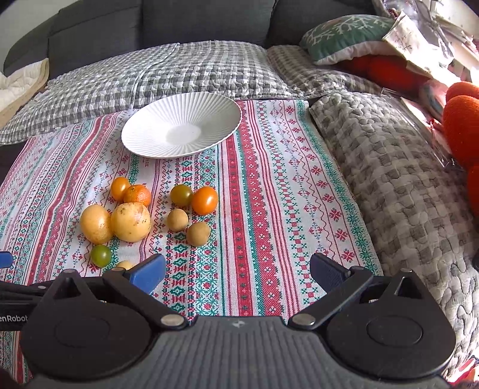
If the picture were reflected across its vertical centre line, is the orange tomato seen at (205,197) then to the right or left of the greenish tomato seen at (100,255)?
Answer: left
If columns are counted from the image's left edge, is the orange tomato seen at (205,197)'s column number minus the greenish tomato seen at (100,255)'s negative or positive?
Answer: positive
